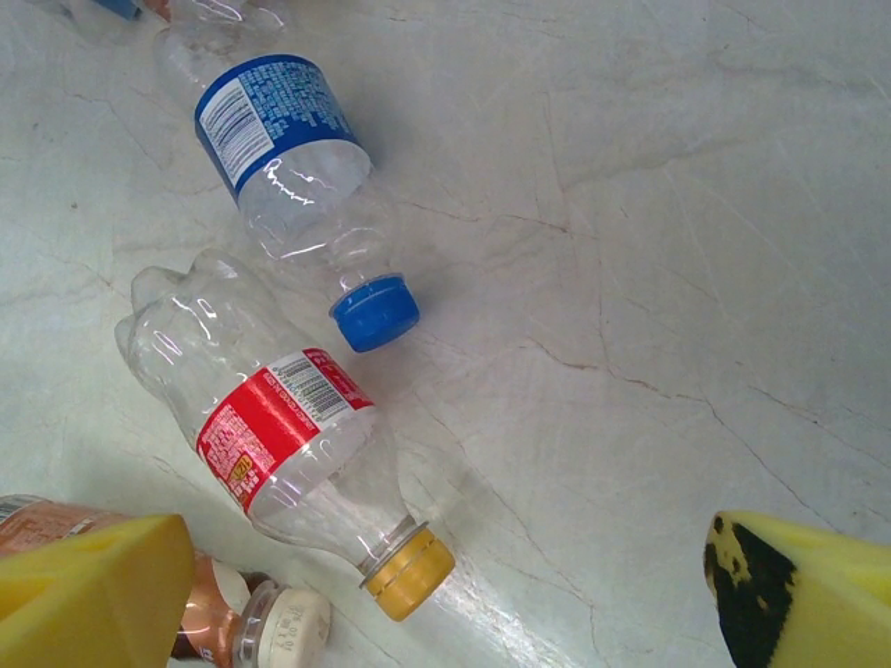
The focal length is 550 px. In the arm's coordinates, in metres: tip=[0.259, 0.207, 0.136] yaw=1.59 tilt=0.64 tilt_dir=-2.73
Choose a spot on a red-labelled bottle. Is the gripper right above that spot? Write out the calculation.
Red-labelled bottle: at (279, 439)
Where the gripper would land: (536, 464)
Gap right in the image ≈ -0.077 m
Gap up in the image ≈ 0.013 m
Image right, in the arm's axes = (cos(yaw), sin(yaw)) = (cos(1.59), sin(1.59)) = (-0.019, 1.000)
Image up, in the arm's axes = (-sin(yaw), cos(yaw)) = (-1.000, -0.019)
Move = gap right · image right + gap up · image up = -0.077 · (-0.019, 1.000) + 0.013 · (-1.000, -0.019) = (-0.012, -0.077) m
Goal = tip + move = (0.259, 0.207) + (-0.012, -0.077) = (0.247, 0.130) m
Distance to move = √((-0.012)² + (-0.077)²) = 0.078 m
Lined up (within 0.02 m)? 0.078 ≥ 0.02, so no
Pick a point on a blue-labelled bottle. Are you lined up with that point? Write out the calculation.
Blue-labelled bottle: at (286, 139)
Where the gripper would land: (536, 464)
Gap right in the image ≈ -0.078 m
Gap up in the image ≈ 0.119 m
Image right, in the arm's axes = (cos(yaw), sin(yaw)) = (cos(1.59), sin(1.59)) = (-0.019, 1.000)
Image up, in the arm's axes = (-sin(yaw), cos(yaw)) = (-1.000, -0.019)
Move = gap right · image right + gap up · image up = -0.078 · (-0.019, 1.000) + 0.119 · (-1.000, -0.019) = (-0.118, -0.080) m
Goal = tip + move = (0.259, 0.207) + (-0.118, -0.080) = (0.141, 0.127) m
Distance to move = √((-0.118)² + (-0.080)²) = 0.143 m
Lined up (within 0.02 m)? 0.143 ≥ 0.02, so no
